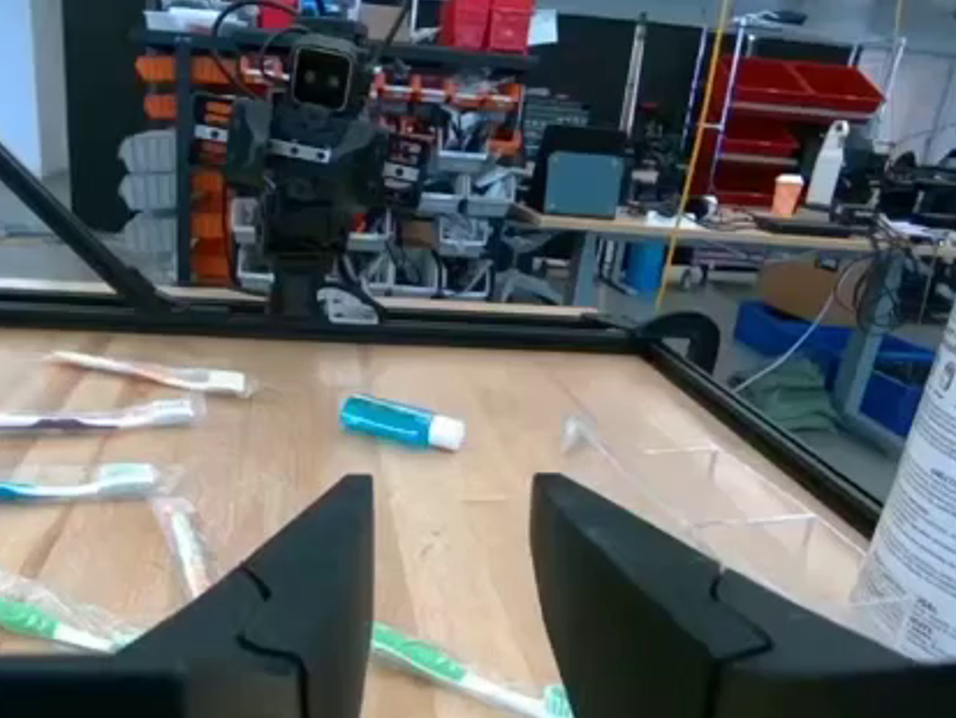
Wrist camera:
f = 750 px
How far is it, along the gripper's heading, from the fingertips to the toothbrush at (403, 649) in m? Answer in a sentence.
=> Counting only the direction the gripper points, the toothbrush at (403, 649) is ahead of the jaw tips by 0.171 m.
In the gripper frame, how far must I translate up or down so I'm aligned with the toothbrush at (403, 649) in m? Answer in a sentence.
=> The up/down offset of the toothbrush at (403, 649) from the tool axis, in the gripper's frame, is 0.174 m down.
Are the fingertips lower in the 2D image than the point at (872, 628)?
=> No.
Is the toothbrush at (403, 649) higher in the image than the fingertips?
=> No.
